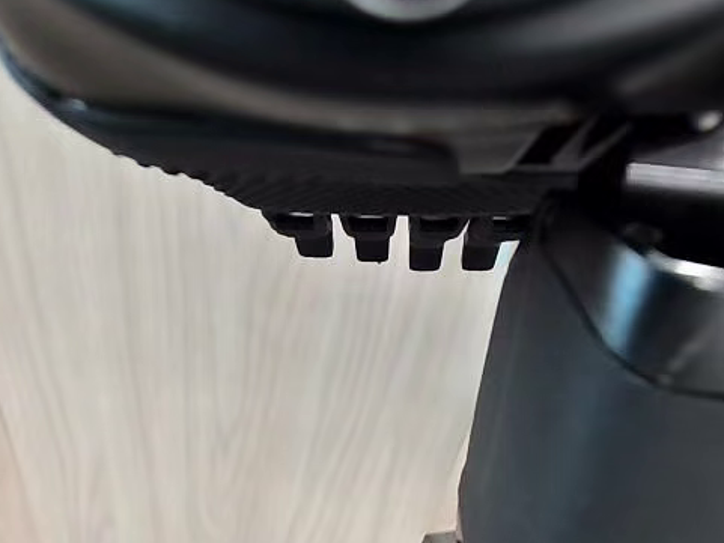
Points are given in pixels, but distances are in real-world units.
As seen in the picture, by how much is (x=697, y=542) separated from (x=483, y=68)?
0.185ft

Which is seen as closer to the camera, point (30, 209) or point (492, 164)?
point (492, 164)

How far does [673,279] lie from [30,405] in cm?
55.2

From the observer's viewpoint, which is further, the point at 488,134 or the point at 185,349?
the point at 185,349

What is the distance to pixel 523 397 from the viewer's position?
5.9cm

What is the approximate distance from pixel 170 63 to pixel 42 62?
0.015 meters

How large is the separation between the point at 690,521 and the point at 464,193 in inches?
1.98

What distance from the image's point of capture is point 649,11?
0.040 metres

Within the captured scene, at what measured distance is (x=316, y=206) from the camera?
8.3cm

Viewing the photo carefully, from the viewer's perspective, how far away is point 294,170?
0.208 ft

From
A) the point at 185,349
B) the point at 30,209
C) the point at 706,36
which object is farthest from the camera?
the point at 185,349

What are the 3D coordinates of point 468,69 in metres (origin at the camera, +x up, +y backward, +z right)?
(0.019, -0.044, 0.010)

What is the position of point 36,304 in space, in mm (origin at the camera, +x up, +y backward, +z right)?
(-30, -413, -278)

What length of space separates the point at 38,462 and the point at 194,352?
0.215m

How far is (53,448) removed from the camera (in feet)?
1.607

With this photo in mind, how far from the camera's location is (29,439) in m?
0.470

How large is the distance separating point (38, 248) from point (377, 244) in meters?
0.353

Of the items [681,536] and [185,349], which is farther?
[185,349]

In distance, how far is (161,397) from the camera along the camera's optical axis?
0.480 meters

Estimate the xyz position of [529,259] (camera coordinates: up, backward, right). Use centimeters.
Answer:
(0.2, -6.3, 2.4)

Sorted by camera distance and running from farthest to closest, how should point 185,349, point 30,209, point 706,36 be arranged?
point 185,349 → point 30,209 → point 706,36

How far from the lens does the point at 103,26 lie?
0.044m

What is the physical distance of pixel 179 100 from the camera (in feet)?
0.166
